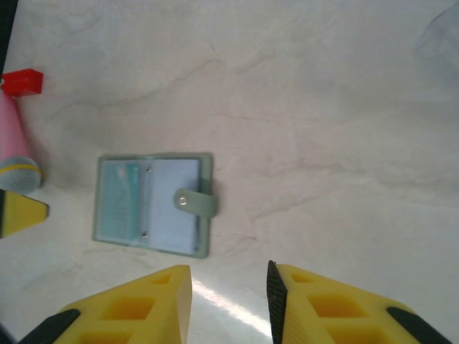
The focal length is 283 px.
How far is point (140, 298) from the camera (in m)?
0.069
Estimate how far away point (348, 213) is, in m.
0.229
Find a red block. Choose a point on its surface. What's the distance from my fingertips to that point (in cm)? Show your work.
Where the fingertips would meet: pixel (230, 279), depth: about 9.3 cm
Red block: pixel (22, 82), depth: about 41.0 cm
Forward = object depth - fingertip depth = 41.0 - 9.3 = 31.7 cm
Right of the fingertips: about -30.2 cm
Down from the fingertips: about -16.8 cm
Total distance = sqrt(forward^2 + right^2 + down^2) = sqrt(31.7^2 + (-30.2)^2 + (-16.8)^2) = 46.9 cm
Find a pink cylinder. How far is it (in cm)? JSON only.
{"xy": [14, 149], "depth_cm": 38.7}
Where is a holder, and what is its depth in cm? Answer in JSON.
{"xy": [154, 204], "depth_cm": 30.1}
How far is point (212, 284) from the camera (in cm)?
27.6
